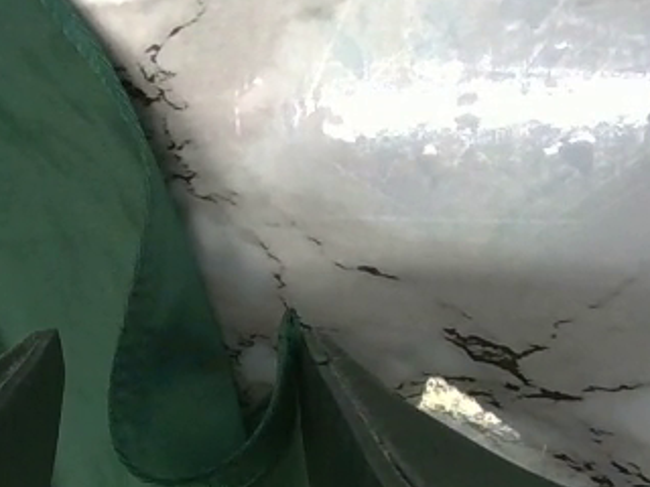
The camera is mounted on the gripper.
- The spot at (559, 291) vs the spot at (287, 187): is the first one nearer the camera? (yes/no)
- Yes
- The spot at (612, 350) vs the spot at (258, 171): is the first one nearer the camera? (yes/no)
- Yes
- In three-dimensional space, how far apart are the spot at (413, 145) and the spot at (612, 350) (centimeters)? Use a full sentence.
- The spot at (612, 350) lies at a distance from the spot at (413, 145) of about 4.7 centimeters.
- Estimate the camera's range to the spot at (413, 145). Give it in centimeters. Use a full sentence.
- As far as I can tell, the spot at (413, 145) is 14.5 centimeters from the camera.
- How far from the camera would you say the spot at (561, 396) is (centimeters)? Use a full sentence.
- The spot at (561, 396) is at a depth of 14.0 centimeters.
- How far off is the spot at (386, 205) from whoever took this picture (centimeters)? Use a full sentence.
- The distance between the lens and the spot at (386, 205) is 15.1 centimeters.
- How far apart are the spot at (287, 187) and the spot at (386, 205) in real space, point to point (centimeters)? Use a full sentence.
- In the real scene, the spot at (287, 187) and the spot at (386, 205) are separated by 2.3 centimeters, point to point.
- Measure the straight-line distance from the spot at (559, 291) to the spot at (561, 396). Give it in centimeters. Use a full sentence.
- Between the spot at (559, 291) and the spot at (561, 396), the distance is 1.8 centimeters.
